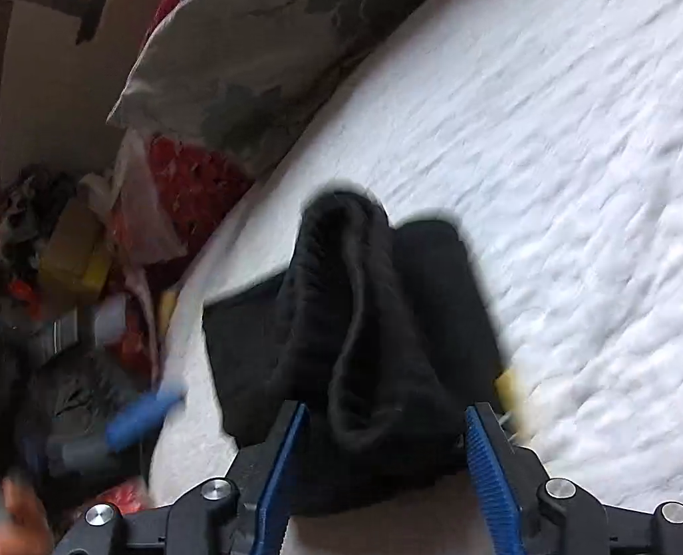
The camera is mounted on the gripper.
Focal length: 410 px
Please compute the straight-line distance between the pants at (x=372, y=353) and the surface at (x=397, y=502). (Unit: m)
The vector from the pants at (x=372, y=353) to the surface at (x=397, y=502) has a length of 0.089 metres.

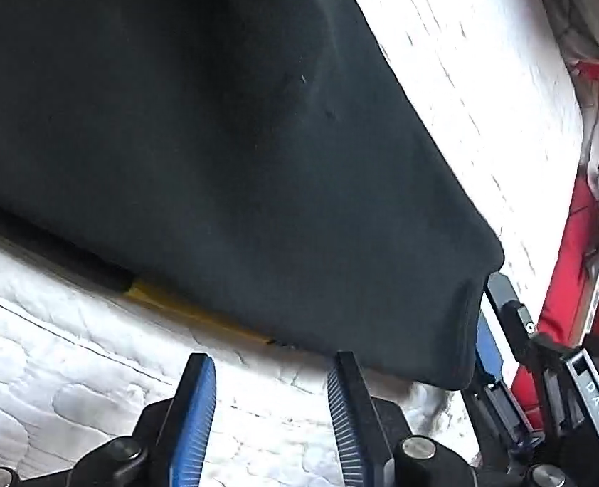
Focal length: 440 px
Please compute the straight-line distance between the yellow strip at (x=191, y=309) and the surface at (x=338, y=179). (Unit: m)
The vector from the yellow strip at (x=191, y=309) to the surface at (x=338, y=179) has a length of 0.071 metres.

